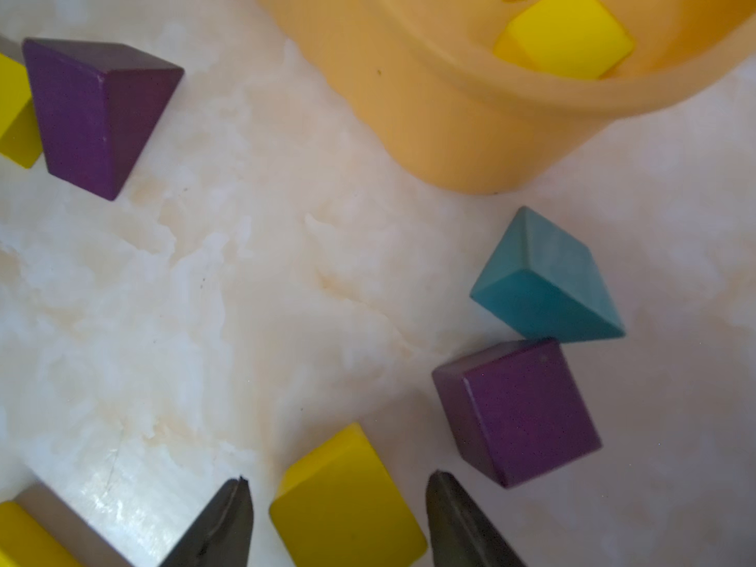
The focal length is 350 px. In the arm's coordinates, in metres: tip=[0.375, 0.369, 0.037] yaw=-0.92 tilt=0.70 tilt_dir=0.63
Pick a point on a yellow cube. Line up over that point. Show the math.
Yellow cube: pixel (346, 517)
Where the gripper would land: (341, 497)
Gap right in the image ~ 0.001 m
Gap up in the image ~ -0.002 m
Image right, in the arm's axes = (cos(yaw), sin(yaw)) = (cos(-0.92), sin(-0.92)) = (0.606, -0.796)
Image up, in the arm's axes = (-sin(yaw), cos(yaw)) = (0.796, 0.606)
Move = gap right * image right + gap up * image up = 0.001 * (0.606, -0.796) + (-0.002) * (0.796, 0.606) = (-0.001, -0.002) m
Goal = tip + move = (0.375, 0.369) + (-0.001, -0.002) = (0.374, 0.367) m
Distance to move = sqrt((-0.001)**2 + (-0.002)**2) = 0.002 m
Lined up before the move (within 0.02 m)? 0.002 < 0.02, so yes
